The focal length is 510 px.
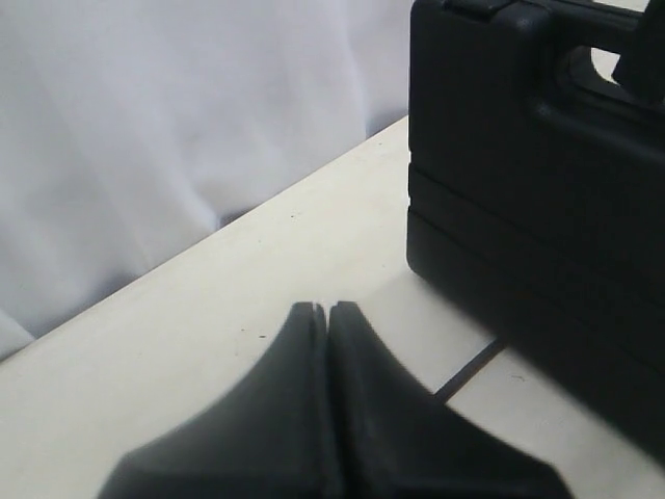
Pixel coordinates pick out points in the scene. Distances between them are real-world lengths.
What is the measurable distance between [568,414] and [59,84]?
1.362ft

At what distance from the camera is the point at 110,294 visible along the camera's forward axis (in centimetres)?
49.0

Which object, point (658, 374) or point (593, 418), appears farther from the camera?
point (593, 418)

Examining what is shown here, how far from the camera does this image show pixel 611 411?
29.4 centimetres

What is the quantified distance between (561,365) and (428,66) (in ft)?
0.63

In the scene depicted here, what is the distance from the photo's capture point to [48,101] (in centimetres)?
38.3

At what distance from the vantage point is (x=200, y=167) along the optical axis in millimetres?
483

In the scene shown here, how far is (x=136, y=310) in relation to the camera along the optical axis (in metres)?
0.46

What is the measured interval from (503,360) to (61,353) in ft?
1.17

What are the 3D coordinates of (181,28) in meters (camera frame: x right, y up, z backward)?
(-0.121, 0.160, -0.418)

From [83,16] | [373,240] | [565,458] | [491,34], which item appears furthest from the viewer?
[373,240]

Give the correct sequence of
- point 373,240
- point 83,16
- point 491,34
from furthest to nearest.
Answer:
point 373,240
point 83,16
point 491,34

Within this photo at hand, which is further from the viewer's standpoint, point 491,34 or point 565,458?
point 565,458

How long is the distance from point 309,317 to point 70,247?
0.41 meters

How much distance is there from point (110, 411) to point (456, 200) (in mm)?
295

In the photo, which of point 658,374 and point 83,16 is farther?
point 83,16

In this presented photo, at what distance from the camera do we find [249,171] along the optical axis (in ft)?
1.70

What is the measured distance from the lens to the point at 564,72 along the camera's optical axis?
0.24m

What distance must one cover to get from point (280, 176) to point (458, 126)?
11.29 inches

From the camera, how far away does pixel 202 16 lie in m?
0.42

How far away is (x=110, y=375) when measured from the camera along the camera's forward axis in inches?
16.13

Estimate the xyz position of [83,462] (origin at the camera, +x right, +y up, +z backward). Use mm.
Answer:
(-172, -164, -359)

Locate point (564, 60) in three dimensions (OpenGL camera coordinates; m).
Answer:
(0.108, 0.076, -0.238)
